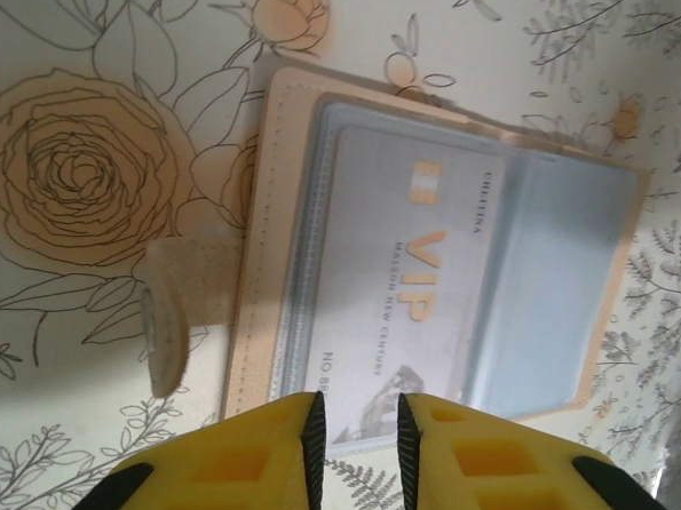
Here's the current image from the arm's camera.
How far apart, point to point, are the spot at pixel 49,126 and the spot at pixel 396,277? [inches] -> 3.4 inches.
Which lies at the greater depth: the grey card at 396,272 or the spot at pixel 94,292? -> The grey card at 396,272.
Is it more than 8 inches from the camera to the open card holder at 260,204? True or false? -> False.
The spot at pixel 416,54 — depth? [inches] -> 4.7 inches.
Distance of the spot at pixel 49,126 from the lens? [inches] -> 3.4 inches.
